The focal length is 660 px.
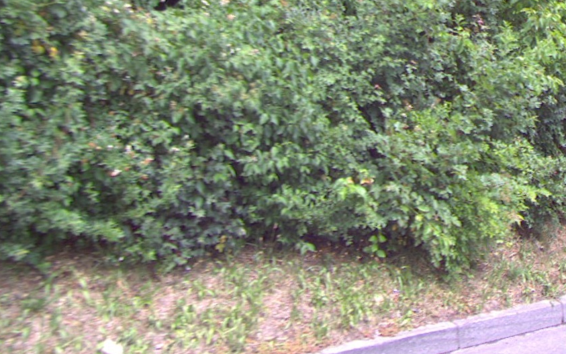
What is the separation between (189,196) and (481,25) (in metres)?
2.86

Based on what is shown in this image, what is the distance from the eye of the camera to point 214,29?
392 cm

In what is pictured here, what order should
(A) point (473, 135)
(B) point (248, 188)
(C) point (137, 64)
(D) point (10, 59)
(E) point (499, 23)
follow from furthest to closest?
(E) point (499, 23), (A) point (473, 135), (B) point (248, 188), (C) point (137, 64), (D) point (10, 59)

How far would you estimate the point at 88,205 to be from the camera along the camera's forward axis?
13.0 ft

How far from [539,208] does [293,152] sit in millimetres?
2366

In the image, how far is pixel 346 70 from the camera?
4.47 meters

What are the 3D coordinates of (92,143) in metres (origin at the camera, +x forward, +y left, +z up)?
(3.67, 1.01, 0.18)

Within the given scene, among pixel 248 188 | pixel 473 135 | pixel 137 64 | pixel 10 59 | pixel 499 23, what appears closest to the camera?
pixel 10 59

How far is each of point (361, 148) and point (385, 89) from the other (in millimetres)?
447

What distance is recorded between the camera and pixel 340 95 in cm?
438

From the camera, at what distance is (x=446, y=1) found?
530cm

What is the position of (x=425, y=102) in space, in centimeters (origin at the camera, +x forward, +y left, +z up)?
(476, -105, 53)

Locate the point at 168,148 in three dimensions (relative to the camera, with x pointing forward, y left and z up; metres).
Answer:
(3.80, 0.64, 0.16)

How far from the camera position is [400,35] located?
487 centimetres

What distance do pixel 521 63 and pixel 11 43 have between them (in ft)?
9.88

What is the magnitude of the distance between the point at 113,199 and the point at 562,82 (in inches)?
143

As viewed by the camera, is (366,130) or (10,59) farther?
(366,130)

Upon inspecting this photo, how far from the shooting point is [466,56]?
16.5 feet

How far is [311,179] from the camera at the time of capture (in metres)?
4.43

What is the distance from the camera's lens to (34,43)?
12.1ft

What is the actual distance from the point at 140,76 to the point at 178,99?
29 cm

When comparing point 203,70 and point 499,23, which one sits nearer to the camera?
point 203,70
